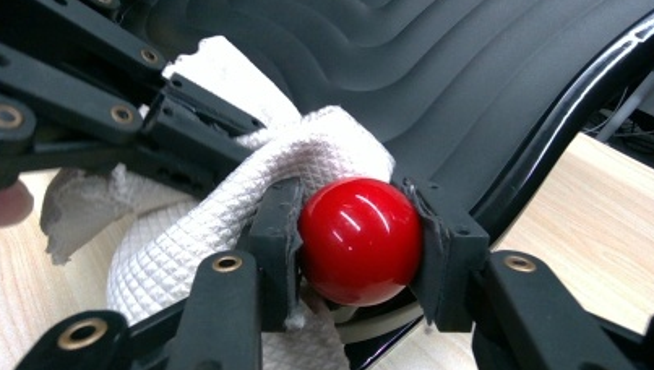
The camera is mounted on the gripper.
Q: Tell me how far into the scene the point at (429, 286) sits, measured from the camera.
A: 81 millimeters.
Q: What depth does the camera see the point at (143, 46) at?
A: 103 millimeters.
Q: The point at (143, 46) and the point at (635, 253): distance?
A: 368 millimeters.
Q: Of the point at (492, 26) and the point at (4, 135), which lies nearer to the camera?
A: The point at (4, 135).
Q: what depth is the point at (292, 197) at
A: 85 millimeters.
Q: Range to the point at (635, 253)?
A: 287 millimeters.
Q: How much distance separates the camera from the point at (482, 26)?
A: 150 millimeters.
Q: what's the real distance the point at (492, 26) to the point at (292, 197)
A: 122 millimeters.
